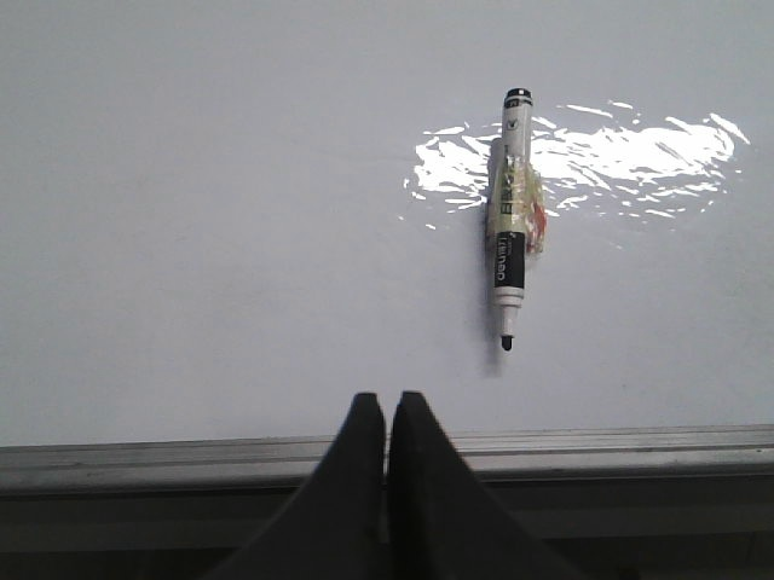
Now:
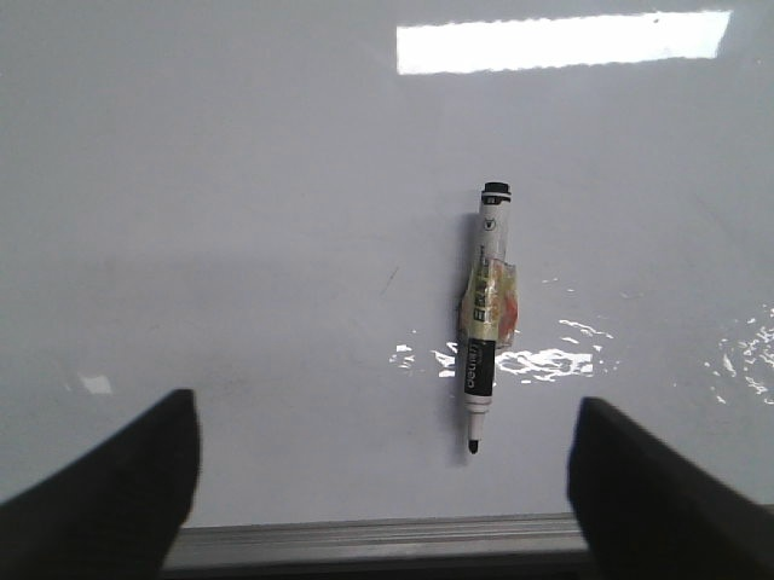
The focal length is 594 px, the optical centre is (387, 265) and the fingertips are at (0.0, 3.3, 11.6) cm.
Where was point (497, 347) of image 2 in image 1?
[526, 243]
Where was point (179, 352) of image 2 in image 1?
[203, 263]
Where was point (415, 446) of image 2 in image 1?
[444, 356]
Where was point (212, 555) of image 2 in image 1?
[222, 468]
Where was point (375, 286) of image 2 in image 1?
[398, 201]
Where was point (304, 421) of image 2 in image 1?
[327, 330]
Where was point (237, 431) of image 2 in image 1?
[258, 341]
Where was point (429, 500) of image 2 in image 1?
[462, 413]
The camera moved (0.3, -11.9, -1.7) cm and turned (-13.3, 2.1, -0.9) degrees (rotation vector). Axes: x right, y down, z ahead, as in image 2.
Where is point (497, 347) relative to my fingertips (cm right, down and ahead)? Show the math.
Same point in image 1: (526, 243)
Lens distortion: small
With the camera's turn undone = (526, 243) rotated by (13.3, -2.1, 0.9) degrees = (509, 104)
Parallax in y = 104 - 347 = -243 px
Pixels from centre = 104 - 265 = -161 px
Depth = (focal length * move down - pixels from centre * move ahead) / parallax = (594 * (-11.9) - (-161) * (-1.7)) / (-243) = (-7068.6 - 273.7) / (-243) = -7342.3 / (-243) = 30.2 cm
Right of the camera = (x - centre x) * depth / focal length = (497 - 387) * 30.2 / 594 = 5.6 cm
Down from the camera = (y - centre y) * depth / focal length = (347 - 265) * 30.2 / 594 = 4.2 cm
Offset = (right, down, depth) - fingertips = (5.6, 4.2, 30.2) - (0.0, 3.3, 11.6) = (5.6, 0.9, 18.6) cm
Would closing now pinch that exact spot? no
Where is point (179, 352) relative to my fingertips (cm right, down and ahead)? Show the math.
Same point in image 1: (203, 263)
Lens distortion: small
With the camera's turn undone = (203, 263) rotated by (13.3, -2.1, 0.9) degrees = (174, 118)
Parallax in y = 118 - 352 = -234 px
Pixels from centre = 118 - 265 = -147 px
Depth = (focal length * move down - pixels from centre * move ahead) / parallax = (594 * (-11.9) - (-147) * (-1.7)) / (-234) = (-7068.6 - 249.9) / (-234) = -7318.5 / (-234) = 31.3 cm
Right of the camera = (x - centre x) * depth / focal length = (179 - 387) * 31.3 / 594 = -11.0 cm
Down from the camera = (y - centre y) * depth / focal length = (352 - 265) * 31.3 / 594 = 4.6 cm
Offset = (right, down, depth) - fingertips = (-11.0, 4.6, 31.3) - (0.0, 3.3, 11.6) = (-11.0, 1.3, 19.7) cm
Would closing now pinch that exact spot? no
